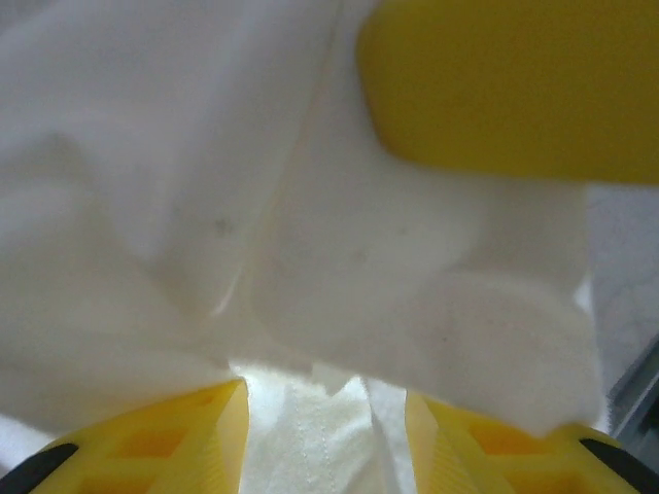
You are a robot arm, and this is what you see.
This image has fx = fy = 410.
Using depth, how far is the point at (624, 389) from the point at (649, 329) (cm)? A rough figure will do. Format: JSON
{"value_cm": 7}

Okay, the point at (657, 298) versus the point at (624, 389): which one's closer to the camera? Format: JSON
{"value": "point at (624, 389)"}

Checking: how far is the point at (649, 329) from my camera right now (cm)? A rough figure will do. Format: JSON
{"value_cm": 33}

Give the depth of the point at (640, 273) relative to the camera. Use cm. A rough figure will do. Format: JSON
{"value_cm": 35}

